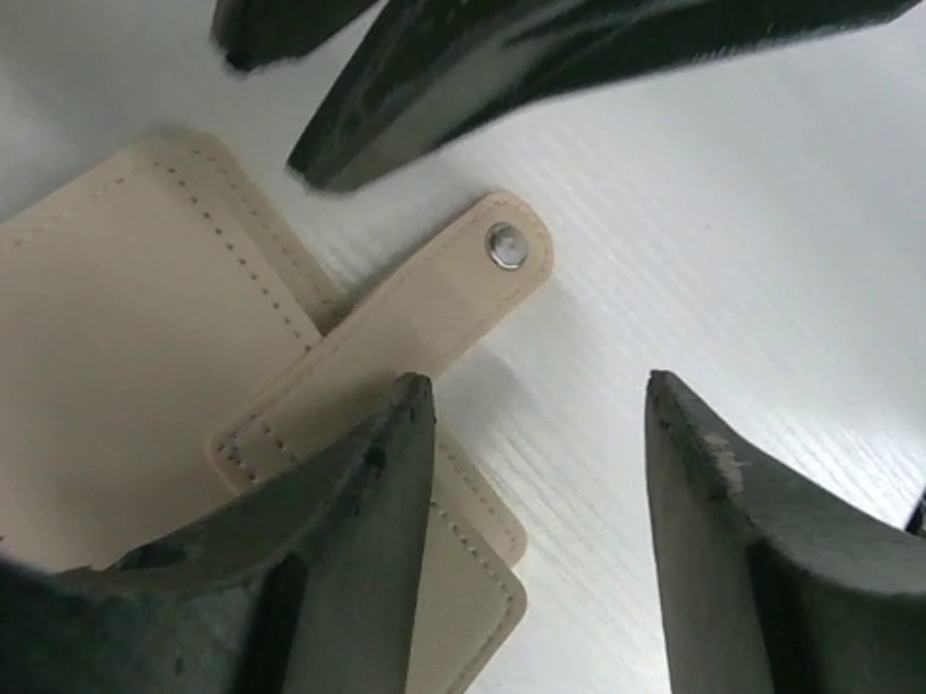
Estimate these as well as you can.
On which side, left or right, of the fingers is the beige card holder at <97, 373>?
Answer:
For the beige card holder at <97, 373>, it's left.
